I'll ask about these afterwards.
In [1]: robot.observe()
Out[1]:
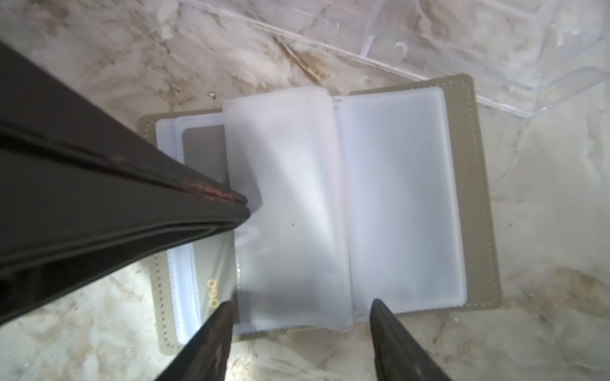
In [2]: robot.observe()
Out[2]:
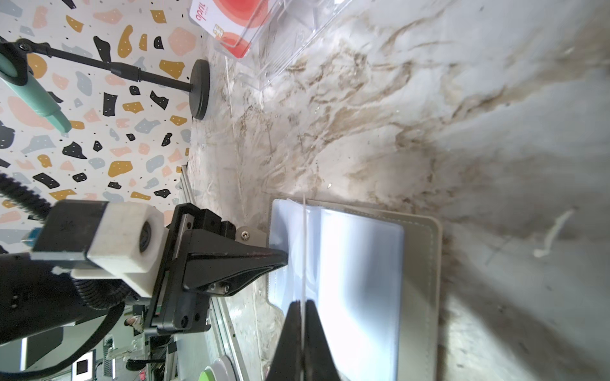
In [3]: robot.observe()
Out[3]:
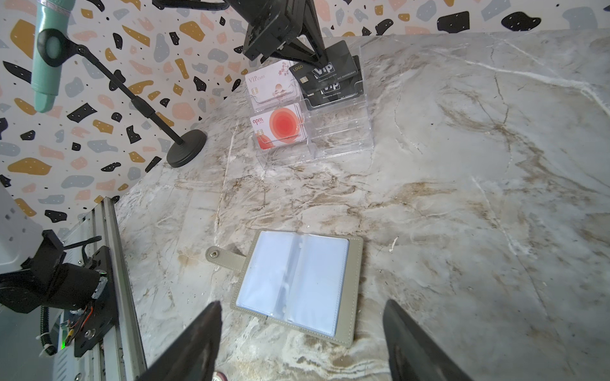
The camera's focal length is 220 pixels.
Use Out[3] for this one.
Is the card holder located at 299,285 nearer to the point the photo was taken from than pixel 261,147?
Yes
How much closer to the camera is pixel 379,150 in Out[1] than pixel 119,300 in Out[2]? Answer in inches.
3.1 in
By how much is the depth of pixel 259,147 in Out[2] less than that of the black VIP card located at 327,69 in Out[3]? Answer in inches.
1.9 in
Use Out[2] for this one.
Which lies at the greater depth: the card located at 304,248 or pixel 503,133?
The card located at 304,248
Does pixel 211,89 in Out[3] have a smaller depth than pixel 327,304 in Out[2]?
No
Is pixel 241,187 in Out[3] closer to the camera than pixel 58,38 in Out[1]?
No
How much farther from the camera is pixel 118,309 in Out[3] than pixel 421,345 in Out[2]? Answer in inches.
9.5 in
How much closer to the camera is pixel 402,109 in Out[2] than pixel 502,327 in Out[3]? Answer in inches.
2.4 in
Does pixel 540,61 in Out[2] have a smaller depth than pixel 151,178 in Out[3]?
Yes
